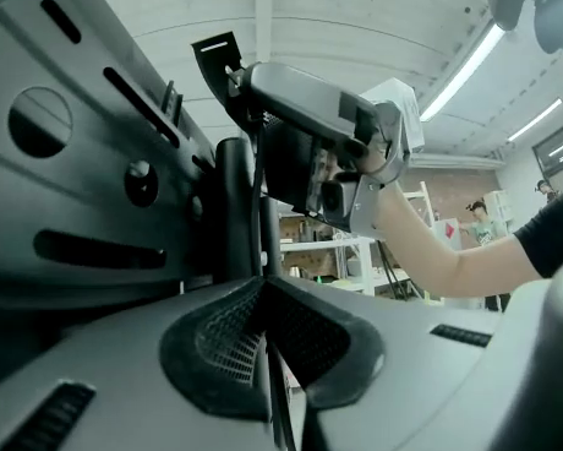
Of point column 185, row 23 and point column 202, row 129, the camera is closer to point column 185, row 23.
Of point column 138, row 64 and point column 411, row 166, the camera is closer to point column 138, row 64.
Of point column 365, row 246 and point column 427, row 161, the camera is closer to point column 365, row 246.
Point column 299, row 141 appears at a camera distance of 0.15m.
The straight-line distance between point column 411, row 166 and point column 202, row 129 is 3.39m.
